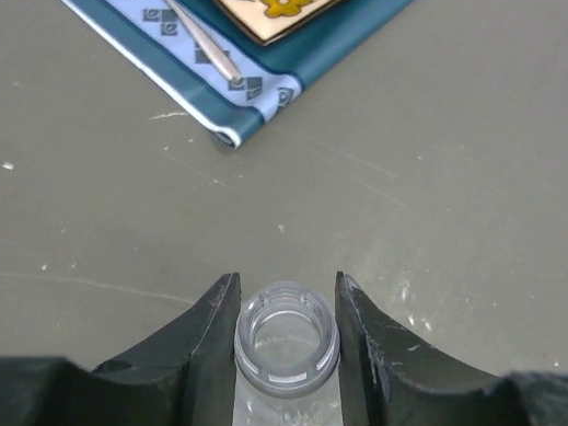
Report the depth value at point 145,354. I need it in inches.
3.2in
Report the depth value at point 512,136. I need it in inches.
15.5in
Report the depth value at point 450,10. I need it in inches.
17.3in
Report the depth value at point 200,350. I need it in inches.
3.3in
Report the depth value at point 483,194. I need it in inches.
14.6in
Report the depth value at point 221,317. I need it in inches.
4.1in
